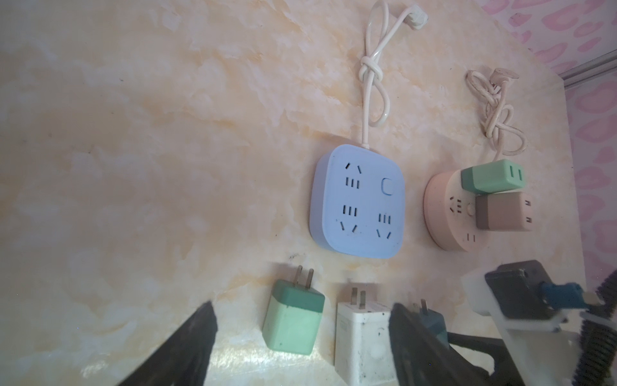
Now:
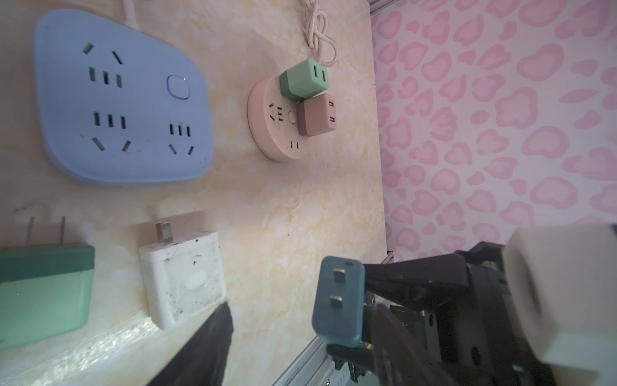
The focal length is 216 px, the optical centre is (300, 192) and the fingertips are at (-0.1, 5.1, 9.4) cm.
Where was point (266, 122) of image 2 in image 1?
[446, 214]
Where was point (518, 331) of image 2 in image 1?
out of view
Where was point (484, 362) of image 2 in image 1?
out of view
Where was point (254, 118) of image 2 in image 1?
[430, 207]
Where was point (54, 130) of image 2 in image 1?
[326, 216]
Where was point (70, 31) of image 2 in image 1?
[342, 157]
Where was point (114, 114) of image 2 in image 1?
[352, 207]
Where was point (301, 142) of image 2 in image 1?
[478, 235]
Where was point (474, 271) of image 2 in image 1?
out of view
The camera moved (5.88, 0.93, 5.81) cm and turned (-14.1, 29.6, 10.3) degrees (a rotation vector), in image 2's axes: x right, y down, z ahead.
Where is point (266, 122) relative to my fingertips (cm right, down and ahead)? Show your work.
Match in image 1: (446, 214)
Lens distortion: small
Without the rotation = (446, 214) rotated by (14.1, -29.6, -10.3) degrees = (315, 147)
Disparity in x = 315 − 266 = 49 px
Pixels from centre = 315 − 300 = 15 px
Depth = (focal length × move right − pixels from centre × move ahead) ÷ disparity = (216 × 5.88 − 15 × 5.81) ÷ 49 = (1270.08 − 87.15) ÷ 49 = 1182.93 ÷ 49 = 24.1 cm
Right of the camera ≈ -3.8 cm
Down from the camera ≈ -7.3 cm
From the fingertips = (right, down, depth) − fingertips = (-3.8, -7.3, 24.1) − (-0.1, 5.1, 9.4) = (-3.7, -12.4, 14.7) cm
Is that point where the fingertips would close? no
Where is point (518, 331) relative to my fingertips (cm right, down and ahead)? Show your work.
Match in image 1: out of view, so can't triangulate
Depth ≈ 10.9 cm
Right of the camera ≈ 11.1 cm
Down from the camera ≈ 6.6 cm
From the fingertips = (right, down, depth) − fingertips = (11.1, 6.6, 10.9) − (-0.1, 5.1, 9.4) = (11.2, 1.5, 1.5) cm
Is that point where the fingertips would close? no
